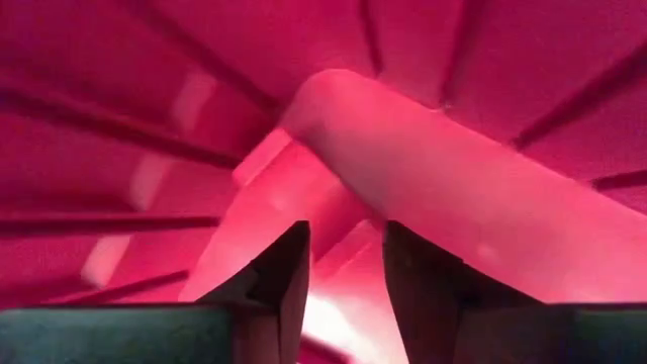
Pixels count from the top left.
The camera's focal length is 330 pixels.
which of the point at (75, 80) and the point at (380, 320) does the camera see from farther away
=> the point at (380, 320)
From where this photo was taken, how far away is the point at (108, 272), in mm?
=> about 122 mm
Give me the range from the camera to the point at (326, 167). Report lengths in mm.
=> about 157 mm
